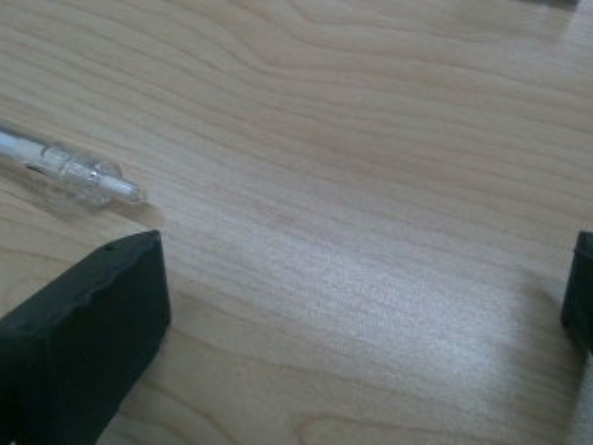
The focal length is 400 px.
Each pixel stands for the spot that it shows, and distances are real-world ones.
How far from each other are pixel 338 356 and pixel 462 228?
46mm

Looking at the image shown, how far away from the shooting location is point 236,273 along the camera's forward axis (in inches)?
4.03

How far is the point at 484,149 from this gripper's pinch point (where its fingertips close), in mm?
46

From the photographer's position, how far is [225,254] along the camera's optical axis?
0.344ft

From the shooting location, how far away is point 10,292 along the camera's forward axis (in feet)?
0.34

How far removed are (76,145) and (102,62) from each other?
1.37 inches

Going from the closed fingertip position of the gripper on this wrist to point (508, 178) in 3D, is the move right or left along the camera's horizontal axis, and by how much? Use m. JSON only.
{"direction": "right", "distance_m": 0.042}

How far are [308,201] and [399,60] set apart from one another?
6.1 cm

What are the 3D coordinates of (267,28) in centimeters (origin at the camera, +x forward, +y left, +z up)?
(14.3, 1.0, 6.8)

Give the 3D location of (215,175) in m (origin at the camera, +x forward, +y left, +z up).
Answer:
(0.116, 0.022, 0.013)

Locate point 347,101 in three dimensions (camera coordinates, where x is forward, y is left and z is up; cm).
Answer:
(12.5, -1.6, 3.8)

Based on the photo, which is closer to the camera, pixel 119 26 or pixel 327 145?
pixel 327 145

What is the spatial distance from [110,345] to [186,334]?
1.19 inches

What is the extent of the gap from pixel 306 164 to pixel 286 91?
0.03m

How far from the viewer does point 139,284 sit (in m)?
0.07

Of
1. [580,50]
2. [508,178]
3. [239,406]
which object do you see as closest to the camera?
[239,406]

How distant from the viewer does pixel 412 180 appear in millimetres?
111

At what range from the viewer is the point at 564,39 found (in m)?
0.13

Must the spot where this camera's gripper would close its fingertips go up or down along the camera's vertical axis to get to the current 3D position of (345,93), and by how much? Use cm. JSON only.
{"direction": "up", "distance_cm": 4.7}

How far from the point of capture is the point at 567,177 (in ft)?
0.35

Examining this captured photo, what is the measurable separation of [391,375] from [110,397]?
2.20 inches

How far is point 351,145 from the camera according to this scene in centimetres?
11.8

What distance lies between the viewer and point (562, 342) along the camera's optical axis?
88 mm

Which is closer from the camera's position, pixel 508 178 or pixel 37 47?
pixel 508 178

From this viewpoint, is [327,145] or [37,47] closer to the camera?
[327,145]

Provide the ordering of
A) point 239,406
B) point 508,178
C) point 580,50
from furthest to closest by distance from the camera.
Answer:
1. point 580,50
2. point 508,178
3. point 239,406

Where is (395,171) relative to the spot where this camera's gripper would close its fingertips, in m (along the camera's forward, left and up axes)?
(0.001, -0.010, 0.021)
